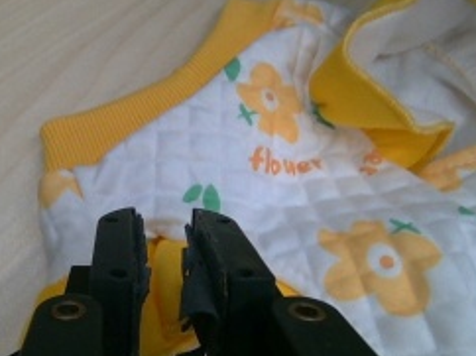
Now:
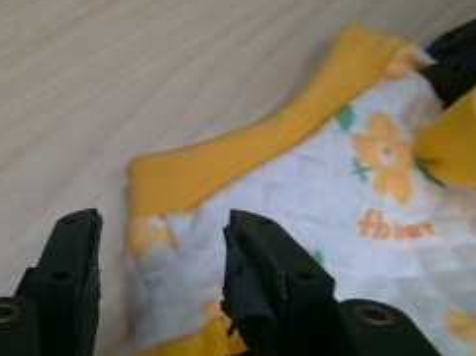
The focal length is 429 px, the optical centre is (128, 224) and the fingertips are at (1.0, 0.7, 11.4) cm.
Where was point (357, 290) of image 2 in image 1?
[249, 218]
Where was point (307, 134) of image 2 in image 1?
[200, 87]
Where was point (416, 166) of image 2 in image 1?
[302, 109]
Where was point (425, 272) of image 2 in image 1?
[310, 201]
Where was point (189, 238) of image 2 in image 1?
[94, 186]
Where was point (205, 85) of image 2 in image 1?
[113, 57]
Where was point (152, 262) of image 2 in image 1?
[61, 208]
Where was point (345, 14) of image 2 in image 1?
out of view
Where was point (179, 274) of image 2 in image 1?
[85, 216]
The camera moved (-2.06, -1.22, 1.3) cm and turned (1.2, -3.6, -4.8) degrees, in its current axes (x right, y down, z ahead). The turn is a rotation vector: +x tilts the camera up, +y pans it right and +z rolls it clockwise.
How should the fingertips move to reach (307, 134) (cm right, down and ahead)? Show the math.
Same point in image 1: (200, 87)
Lens distortion: small
Without the rotation = (200, 87) rotated by (-1.2, 3.6, 4.8) degrees = (238, 103)
Disparity in x = 238 - 307 = -69 px
Pixels from centre = 238 - 128 = 110 px
Depth = (focal length · move right - pixels from centre · move ahead) / disparity = (429 · (-2.06) - 110 · 1.3) / (-69) = (-883.74 - 143) / (-69) = -1026.74 / (-69) = 14.9 cm
Right of the camera = (x - centre x) · depth / focal length = (307 - 128) · 14.9 / 429 = 6.2 cm
Down from the camera = (y - centre y) · depth / focal length = (134 - 224) · 14.9 / 429 = -3.1 cm
From the fingertips = (right, down, depth) - fingertips = (6.2, -3.1, 14.9) - (1.0, 0.7, 11.4) = (5.2, -3.8, 3.5) cm
If I closed now, would that point be between the fingertips? no
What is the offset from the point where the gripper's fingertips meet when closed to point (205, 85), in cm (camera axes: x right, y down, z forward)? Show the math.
Same point in image 1: (113, 57)
Lens distortion: small
Without the rotation = (113, 57) rotated by (-1.2, 3.6, 4.8) degrees = (154, 68)
Disparity in x = 154 - 205 = -51 px
Pixels from centre = 154 - 128 = 26 px
Depth = (focal length · move right - pixels from centre · move ahead) / disparity = (429 · (-2.06) - 26 · 1.3) / (-51) = (-883.74 - 33.8) / (-51) = -917.54 / (-51) = 18.0 cm
Right of the camera = (x - centre x) · depth / focal length = (205 - 128) · 18.0 / 429 = 3.2 cm
Down from the camera = (y - centre y) · depth / focal length = (85 - 224) · 18.0 / 429 = -5.8 cm
From the fingertips = (right, down, depth) - fingertips = (3.2, -5.8, 18.0) - (1.0, 0.7, 11.4) = (2.2, -6.5, 6.6) cm
If I closed now, would that point be between the fingertips? no
